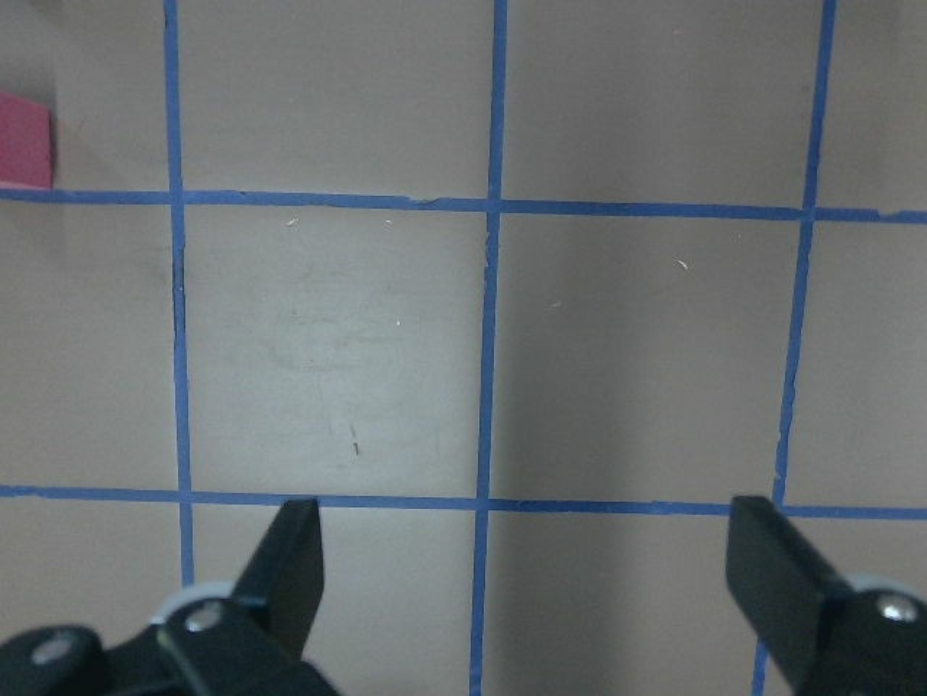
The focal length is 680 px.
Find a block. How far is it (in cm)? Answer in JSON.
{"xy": [23, 119], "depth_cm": 47.5}
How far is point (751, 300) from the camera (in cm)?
52.7
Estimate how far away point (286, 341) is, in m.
0.529
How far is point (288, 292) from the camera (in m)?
0.523
